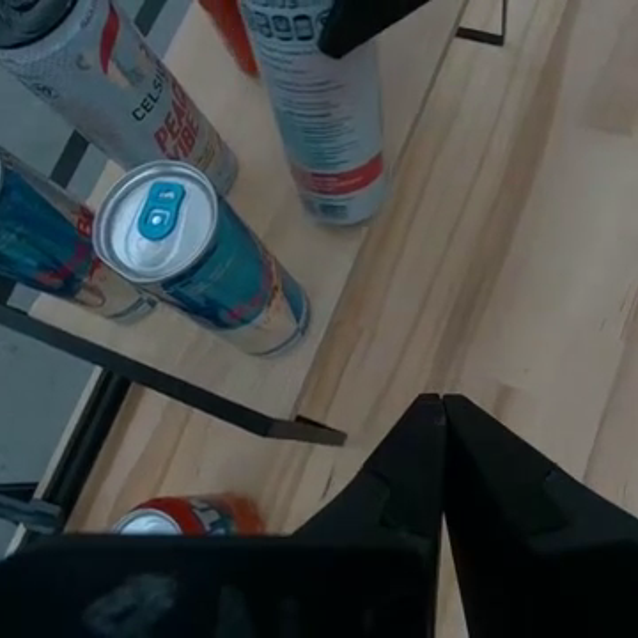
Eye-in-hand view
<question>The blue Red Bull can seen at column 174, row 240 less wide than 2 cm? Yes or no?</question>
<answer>no</answer>
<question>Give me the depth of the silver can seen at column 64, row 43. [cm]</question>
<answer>23.4 cm</answer>
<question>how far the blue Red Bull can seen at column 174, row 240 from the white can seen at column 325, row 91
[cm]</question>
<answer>9.2 cm</answer>
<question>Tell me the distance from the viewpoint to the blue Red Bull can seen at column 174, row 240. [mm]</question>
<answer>219 mm</answer>
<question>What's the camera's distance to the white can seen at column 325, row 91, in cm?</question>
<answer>24.8 cm</answer>
